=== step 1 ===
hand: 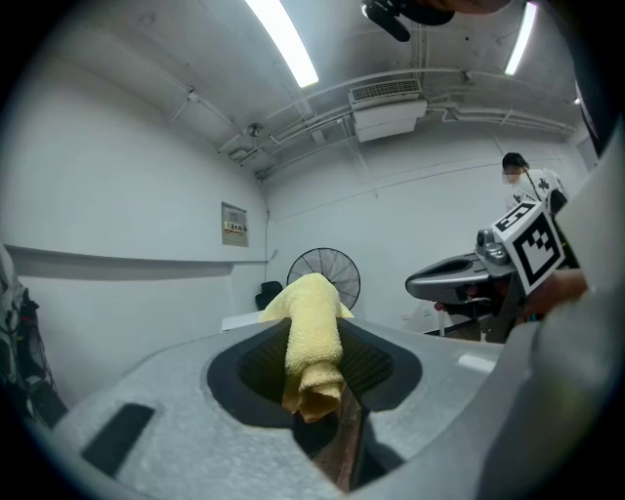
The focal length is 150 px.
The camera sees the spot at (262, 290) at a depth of 1.93 metres.
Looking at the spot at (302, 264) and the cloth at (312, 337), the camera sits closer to the cloth at (312, 337).
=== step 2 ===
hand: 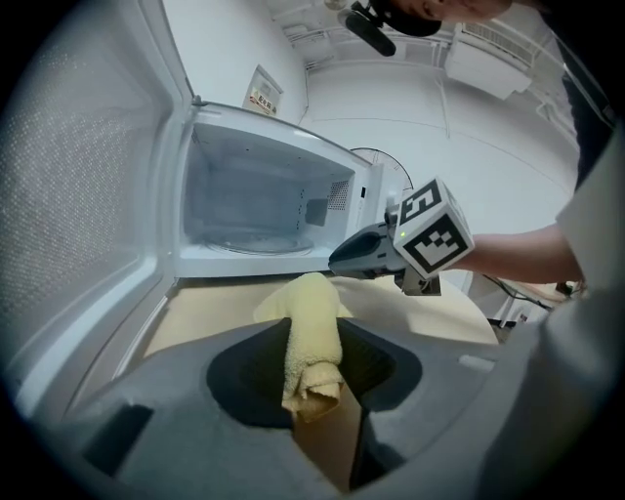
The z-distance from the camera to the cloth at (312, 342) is 0.08 metres.
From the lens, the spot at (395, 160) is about 0.87 metres away.
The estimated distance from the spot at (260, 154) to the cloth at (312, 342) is 0.36 metres.
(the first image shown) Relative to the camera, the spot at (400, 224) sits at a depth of 1.68 metres.
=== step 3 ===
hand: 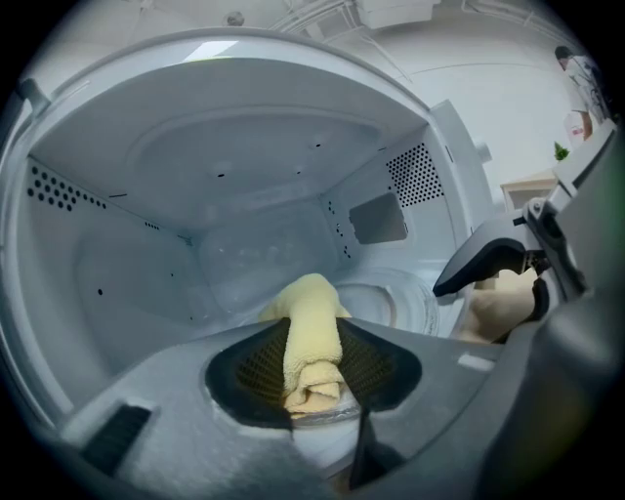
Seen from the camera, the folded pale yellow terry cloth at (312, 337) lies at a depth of 0.09 metres.
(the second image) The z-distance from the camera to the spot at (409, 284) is 0.17 metres.
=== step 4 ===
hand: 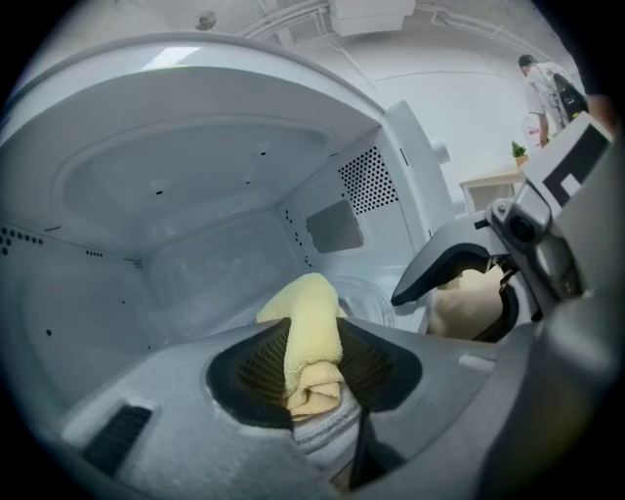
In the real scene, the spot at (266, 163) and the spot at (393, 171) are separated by 0.14 metres, point to point.
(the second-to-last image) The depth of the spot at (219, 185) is 0.15 metres.
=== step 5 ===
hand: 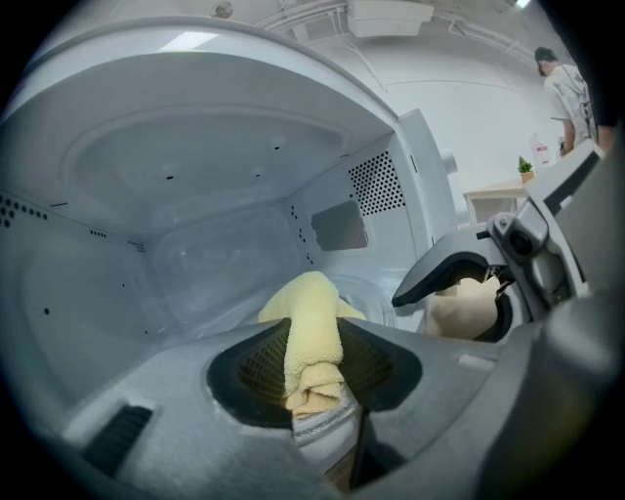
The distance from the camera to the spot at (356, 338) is 0.07 metres.
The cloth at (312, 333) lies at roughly 0.08 metres from the camera.
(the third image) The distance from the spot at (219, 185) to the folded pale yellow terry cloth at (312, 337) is 0.18 metres.
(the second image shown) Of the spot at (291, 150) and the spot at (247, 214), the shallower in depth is the spot at (291, 150).
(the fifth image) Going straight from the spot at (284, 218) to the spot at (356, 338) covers 0.29 metres.
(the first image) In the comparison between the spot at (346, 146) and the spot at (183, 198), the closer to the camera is the spot at (183, 198).
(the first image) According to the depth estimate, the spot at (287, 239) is 2.22 metres from the camera.
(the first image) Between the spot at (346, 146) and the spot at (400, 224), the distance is 1.42 metres.
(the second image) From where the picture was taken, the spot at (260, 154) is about 0.29 metres away.
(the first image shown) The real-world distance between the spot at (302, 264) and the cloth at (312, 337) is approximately 1.41 metres.
